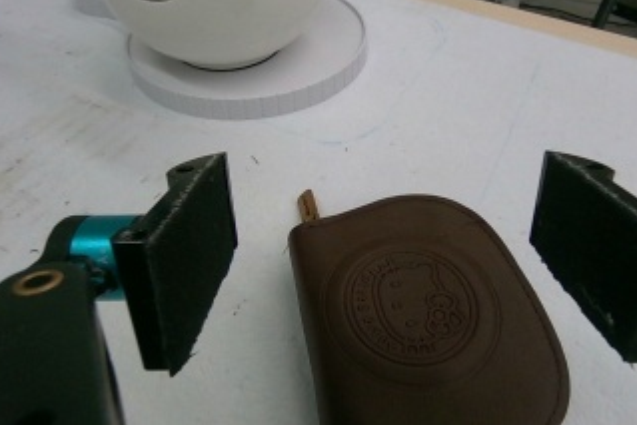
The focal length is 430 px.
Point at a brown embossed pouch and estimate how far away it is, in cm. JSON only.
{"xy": [438, 366], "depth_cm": 13.7}
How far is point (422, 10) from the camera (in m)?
0.36
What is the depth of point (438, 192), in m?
0.23
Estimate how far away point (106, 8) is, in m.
0.33
